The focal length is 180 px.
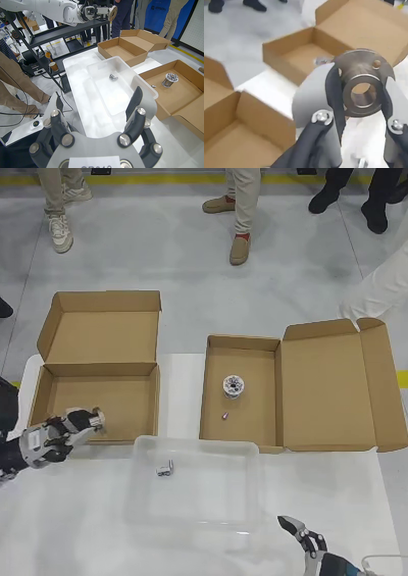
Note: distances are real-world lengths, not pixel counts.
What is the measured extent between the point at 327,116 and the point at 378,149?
1.256ft

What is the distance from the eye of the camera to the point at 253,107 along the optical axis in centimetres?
40.0

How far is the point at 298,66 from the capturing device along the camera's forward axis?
23.53 inches

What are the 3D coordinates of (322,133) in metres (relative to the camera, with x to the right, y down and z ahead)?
(0.008, 0.024, 0.089)

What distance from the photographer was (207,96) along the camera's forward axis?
0.404m

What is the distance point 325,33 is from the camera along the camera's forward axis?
632 millimetres

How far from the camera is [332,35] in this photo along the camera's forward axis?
2.051 feet

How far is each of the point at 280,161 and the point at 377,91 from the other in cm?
7.8

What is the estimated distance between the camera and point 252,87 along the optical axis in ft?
1.683

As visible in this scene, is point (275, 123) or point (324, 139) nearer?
point (324, 139)

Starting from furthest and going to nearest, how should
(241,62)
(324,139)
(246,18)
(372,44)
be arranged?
(246,18) > (241,62) > (372,44) > (324,139)

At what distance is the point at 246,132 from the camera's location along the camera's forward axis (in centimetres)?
41.2

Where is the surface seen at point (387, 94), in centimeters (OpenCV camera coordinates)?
(4.8, 0.6, 10.2)

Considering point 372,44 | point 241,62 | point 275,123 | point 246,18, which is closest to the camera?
point 275,123

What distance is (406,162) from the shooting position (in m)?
0.068

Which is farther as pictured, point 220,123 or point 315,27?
point 315,27

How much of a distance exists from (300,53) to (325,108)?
0.556 m

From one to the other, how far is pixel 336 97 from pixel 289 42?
0.527 m

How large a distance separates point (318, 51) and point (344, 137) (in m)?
0.349

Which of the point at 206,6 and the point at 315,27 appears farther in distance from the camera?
the point at 206,6

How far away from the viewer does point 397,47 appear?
1.841 ft

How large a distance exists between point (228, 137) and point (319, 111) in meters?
0.352

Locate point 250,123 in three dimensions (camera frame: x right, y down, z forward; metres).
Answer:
(-0.112, 0.082, 0.418)
